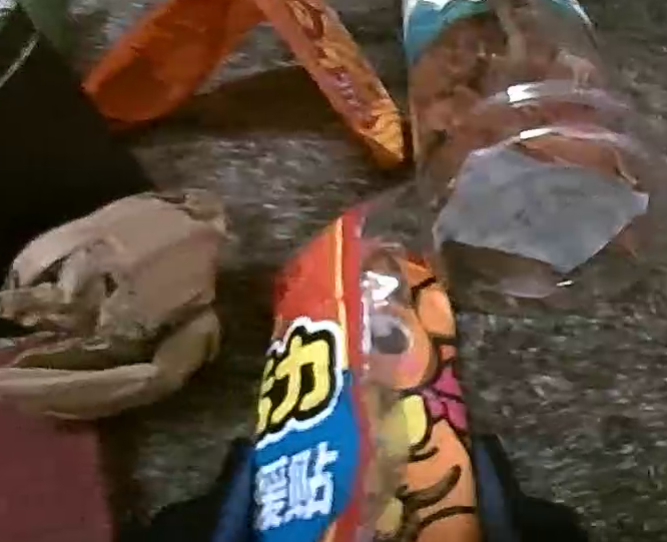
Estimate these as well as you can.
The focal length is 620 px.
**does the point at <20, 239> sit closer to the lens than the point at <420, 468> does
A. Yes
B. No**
B.

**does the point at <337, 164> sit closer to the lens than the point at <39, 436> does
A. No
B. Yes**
A.

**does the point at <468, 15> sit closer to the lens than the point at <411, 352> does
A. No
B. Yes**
A.

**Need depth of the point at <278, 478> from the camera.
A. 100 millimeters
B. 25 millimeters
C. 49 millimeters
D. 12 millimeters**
A.

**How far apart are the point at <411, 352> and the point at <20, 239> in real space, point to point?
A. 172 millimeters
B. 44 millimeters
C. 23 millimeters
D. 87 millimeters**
D.

